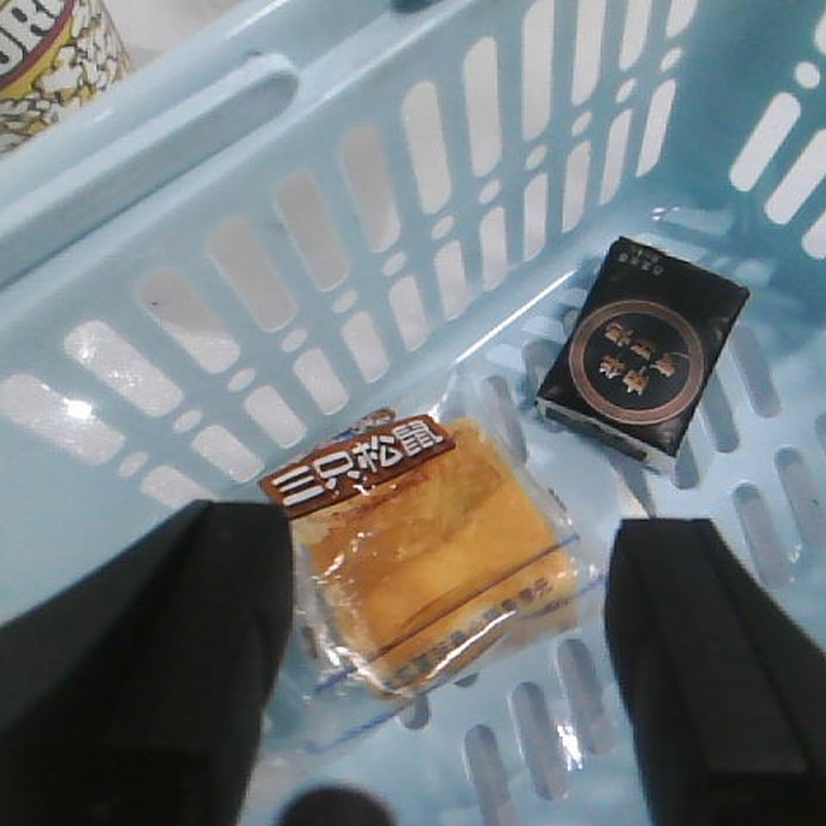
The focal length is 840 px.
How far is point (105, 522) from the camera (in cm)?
24.0
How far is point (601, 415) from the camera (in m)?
0.30
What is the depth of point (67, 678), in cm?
7.3
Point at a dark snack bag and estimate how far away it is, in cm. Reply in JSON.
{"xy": [630, 370], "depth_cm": 30.6}
